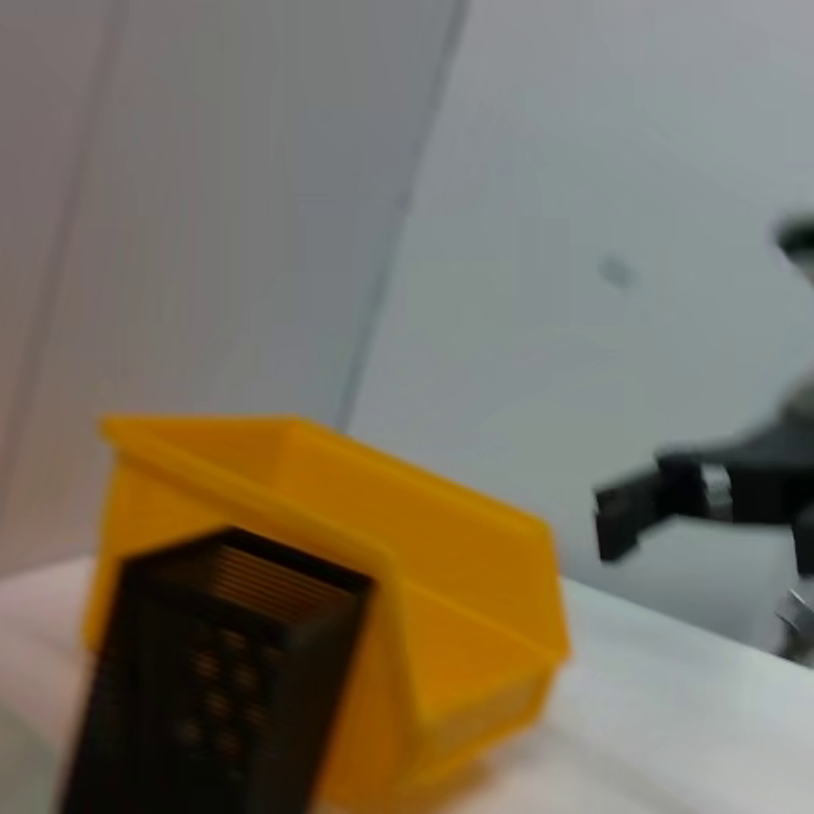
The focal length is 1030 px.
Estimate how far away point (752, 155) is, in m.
0.835
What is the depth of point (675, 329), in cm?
85.8
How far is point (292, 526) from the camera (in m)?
0.436
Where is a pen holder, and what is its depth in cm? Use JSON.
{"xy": [209, 680], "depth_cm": 35.2}
